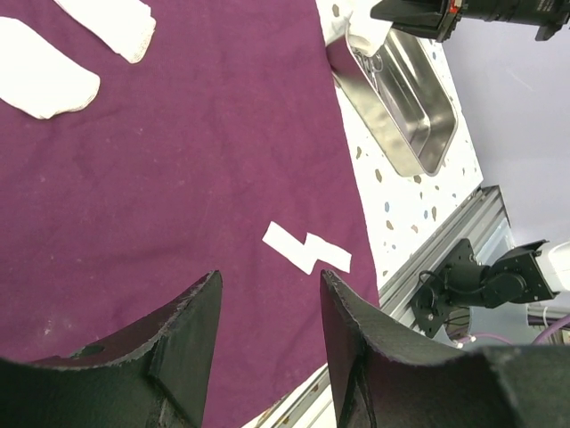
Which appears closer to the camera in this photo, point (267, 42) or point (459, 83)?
point (267, 42)

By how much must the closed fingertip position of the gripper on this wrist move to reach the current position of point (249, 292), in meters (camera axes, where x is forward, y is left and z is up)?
(0.185, 0.031, -0.048)

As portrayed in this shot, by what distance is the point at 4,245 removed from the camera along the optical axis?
8.79 inches

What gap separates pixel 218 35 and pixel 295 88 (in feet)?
0.33

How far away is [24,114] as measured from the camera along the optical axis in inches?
9.31

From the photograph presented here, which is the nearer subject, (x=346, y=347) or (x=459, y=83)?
(x=346, y=347)

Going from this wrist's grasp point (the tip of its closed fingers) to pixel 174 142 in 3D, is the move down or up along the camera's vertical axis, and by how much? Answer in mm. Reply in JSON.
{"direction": "up", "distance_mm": 89}

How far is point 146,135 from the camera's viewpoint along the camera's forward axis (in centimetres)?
28.7

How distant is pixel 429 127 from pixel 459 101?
17.4cm

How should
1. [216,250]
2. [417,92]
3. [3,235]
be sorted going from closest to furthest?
[3,235]
[216,250]
[417,92]

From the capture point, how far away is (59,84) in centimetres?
24.2

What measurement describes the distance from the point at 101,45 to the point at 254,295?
0.818 ft

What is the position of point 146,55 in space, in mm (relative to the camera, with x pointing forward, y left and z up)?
(293, 123, 137)

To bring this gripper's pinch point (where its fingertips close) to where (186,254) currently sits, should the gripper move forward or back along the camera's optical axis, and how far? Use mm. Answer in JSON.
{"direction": "forward", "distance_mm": 150}

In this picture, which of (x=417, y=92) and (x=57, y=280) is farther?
(x=417, y=92)

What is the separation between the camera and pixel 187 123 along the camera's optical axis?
311 millimetres

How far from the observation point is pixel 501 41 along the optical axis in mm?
605

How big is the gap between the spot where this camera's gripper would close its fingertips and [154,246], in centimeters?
16.9

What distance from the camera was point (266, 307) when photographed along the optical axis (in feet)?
1.13

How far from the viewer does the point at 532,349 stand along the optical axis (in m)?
0.03

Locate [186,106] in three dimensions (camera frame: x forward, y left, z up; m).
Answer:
(0.312, 0.094, 0.100)

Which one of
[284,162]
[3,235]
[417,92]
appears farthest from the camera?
[417,92]

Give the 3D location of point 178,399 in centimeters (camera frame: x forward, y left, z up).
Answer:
(8.6, 2.8, -4.5)

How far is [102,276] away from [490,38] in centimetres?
71.1

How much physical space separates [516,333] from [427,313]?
0.36m

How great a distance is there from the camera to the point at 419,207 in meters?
0.54

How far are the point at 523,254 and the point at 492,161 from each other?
0.33 meters
